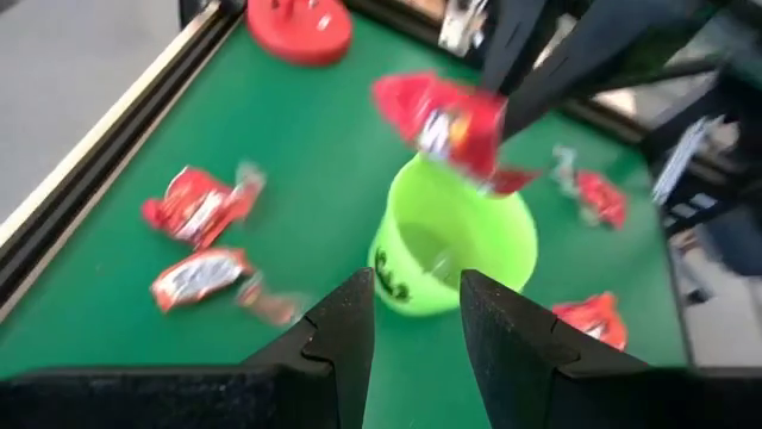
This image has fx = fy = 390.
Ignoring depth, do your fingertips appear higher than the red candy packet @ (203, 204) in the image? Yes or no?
No.
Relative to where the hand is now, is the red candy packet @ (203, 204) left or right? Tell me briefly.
Hmm, left.
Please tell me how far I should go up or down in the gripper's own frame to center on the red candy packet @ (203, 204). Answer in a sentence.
Shift 61 millimeters down.
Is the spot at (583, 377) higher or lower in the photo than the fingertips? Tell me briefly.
The spot at (583, 377) is lower in the photo.
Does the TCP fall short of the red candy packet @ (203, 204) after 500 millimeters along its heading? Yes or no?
no
